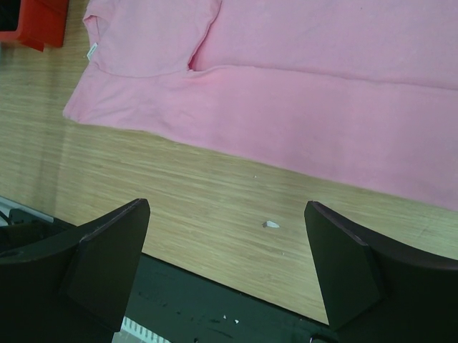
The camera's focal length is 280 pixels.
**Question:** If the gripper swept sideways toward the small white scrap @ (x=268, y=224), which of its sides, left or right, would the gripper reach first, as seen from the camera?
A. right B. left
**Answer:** B

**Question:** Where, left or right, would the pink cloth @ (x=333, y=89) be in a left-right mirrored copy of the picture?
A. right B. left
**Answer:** B

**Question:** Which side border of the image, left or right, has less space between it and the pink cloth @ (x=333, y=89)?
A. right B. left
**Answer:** A

